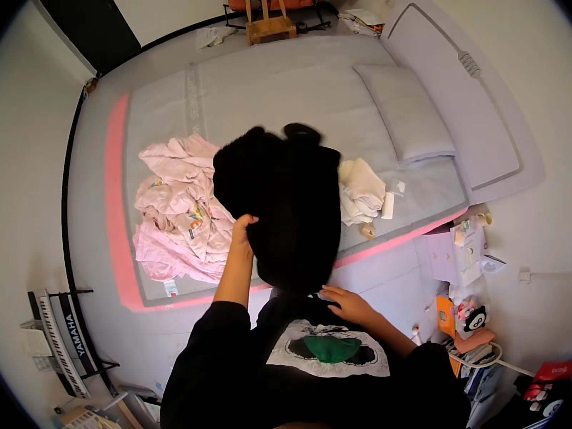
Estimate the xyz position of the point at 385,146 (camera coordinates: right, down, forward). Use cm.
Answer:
(51.7, -35.0, 102.2)

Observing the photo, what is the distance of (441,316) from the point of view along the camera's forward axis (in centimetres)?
130.8

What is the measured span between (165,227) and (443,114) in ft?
5.437

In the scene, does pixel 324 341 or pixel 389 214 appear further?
pixel 389 214

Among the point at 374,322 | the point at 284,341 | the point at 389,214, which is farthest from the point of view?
the point at 389,214

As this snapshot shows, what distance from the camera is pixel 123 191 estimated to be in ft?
3.298

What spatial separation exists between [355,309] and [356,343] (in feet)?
0.637

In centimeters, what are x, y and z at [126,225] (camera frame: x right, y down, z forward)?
(-87.6, 7.0, 96.8)

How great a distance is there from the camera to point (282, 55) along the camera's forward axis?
114.3 cm

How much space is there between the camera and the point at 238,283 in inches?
17.29

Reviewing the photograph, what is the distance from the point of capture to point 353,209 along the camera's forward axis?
0.882 m

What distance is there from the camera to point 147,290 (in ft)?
3.109

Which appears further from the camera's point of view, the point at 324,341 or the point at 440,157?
the point at 440,157

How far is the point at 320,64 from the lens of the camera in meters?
1.128

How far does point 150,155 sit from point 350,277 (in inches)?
57.60

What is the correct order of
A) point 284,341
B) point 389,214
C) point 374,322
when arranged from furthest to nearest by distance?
1. point 389,214
2. point 374,322
3. point 284,341

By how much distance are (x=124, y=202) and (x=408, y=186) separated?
61.29 inches

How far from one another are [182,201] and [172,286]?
0.428 meters

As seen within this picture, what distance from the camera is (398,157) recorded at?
101.4 cm

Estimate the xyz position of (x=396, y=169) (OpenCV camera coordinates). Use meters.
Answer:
(0.571, -0.227, 1.011)

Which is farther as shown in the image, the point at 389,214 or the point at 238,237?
the point at 389,214

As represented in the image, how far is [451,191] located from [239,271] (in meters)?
1.253

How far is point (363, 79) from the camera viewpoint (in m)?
1.098
